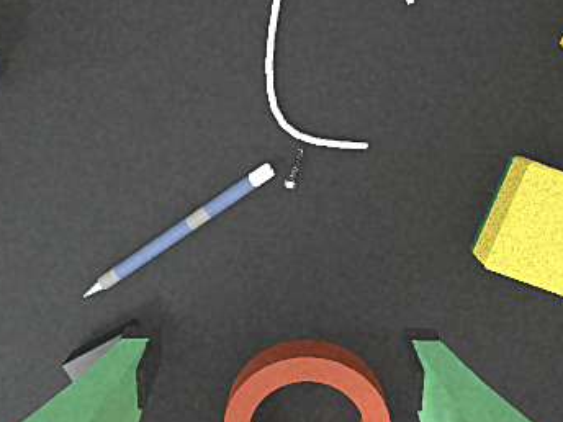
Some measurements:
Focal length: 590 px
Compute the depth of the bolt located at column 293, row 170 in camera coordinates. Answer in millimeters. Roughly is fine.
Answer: 366 mm.
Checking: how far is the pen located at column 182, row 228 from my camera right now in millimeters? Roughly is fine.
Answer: 373 mm.
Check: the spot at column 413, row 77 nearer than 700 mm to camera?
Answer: Yes.
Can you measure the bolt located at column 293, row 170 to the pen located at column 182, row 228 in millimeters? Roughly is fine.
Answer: 79 mm.
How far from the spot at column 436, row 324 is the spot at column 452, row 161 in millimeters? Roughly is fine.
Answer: 110 mm.
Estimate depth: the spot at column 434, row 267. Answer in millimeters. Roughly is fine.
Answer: 385 mm.
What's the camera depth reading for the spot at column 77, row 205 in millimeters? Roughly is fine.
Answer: 380 mm.
